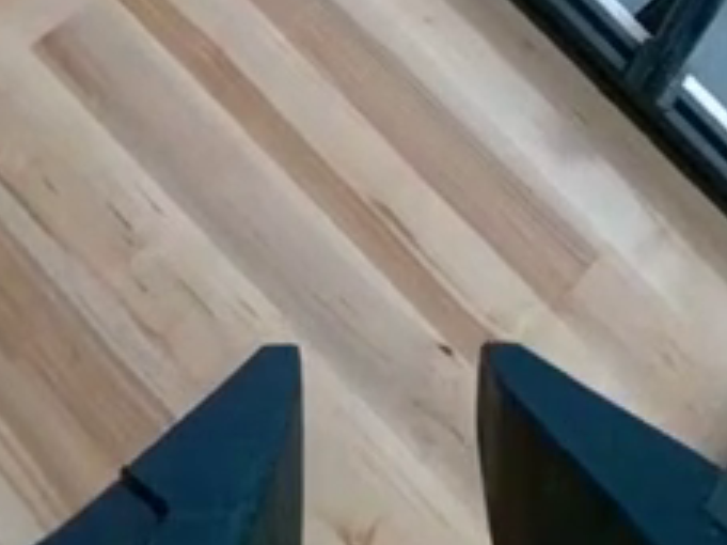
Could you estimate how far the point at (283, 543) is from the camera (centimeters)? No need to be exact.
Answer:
8
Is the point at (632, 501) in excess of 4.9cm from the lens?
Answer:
yes
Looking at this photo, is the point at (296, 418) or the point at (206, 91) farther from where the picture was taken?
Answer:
point at (206, 91)
